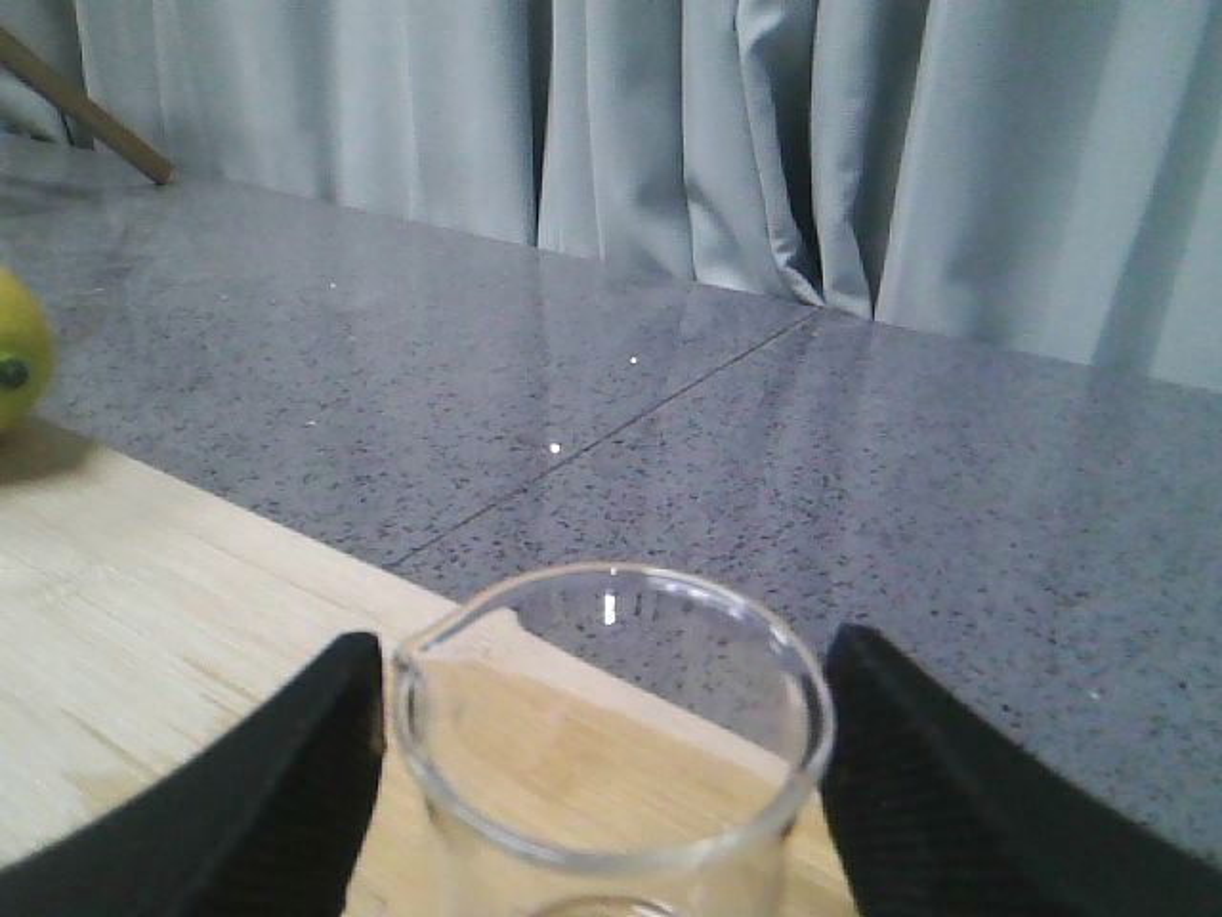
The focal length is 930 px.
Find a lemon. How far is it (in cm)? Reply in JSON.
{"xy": [27, 358], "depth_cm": 26.3}
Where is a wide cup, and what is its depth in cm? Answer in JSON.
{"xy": [617, 726], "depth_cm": 17.9}
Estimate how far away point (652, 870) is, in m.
0.095
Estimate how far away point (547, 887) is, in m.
0.096
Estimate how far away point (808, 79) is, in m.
0.473
